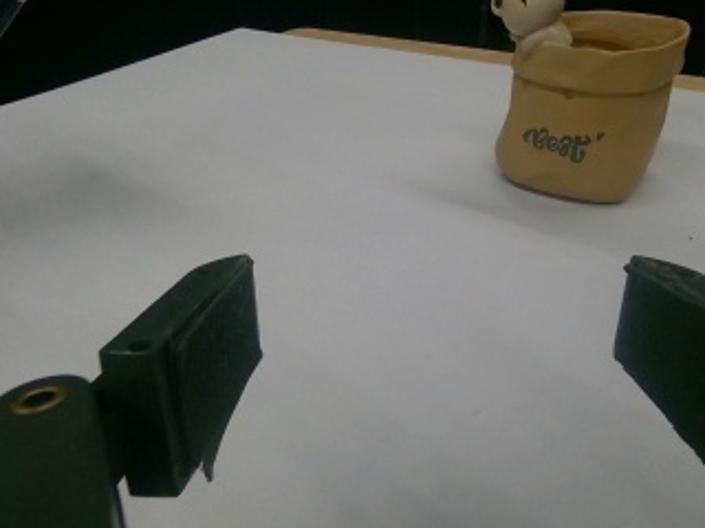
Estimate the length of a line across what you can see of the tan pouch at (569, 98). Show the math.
Physical size ≈ 7.2 cm
Endpoints: (512, 87), (663, 116)
Size in the image = sqrt((663 - 512)^2 + (116 - 87)^2) = 154 px
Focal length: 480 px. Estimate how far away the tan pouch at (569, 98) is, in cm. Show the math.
Depth = focal length * physical size / size in the image = 480 * 7.2 / 154 = 22.4 cm
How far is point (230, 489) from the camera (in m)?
0.148
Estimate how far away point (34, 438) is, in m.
0.054
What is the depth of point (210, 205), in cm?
28.3
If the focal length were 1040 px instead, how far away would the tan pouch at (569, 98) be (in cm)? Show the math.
Depth = focal length * physical size / size in the image = 1040 * 7.2 / 154 = 48.6 cm
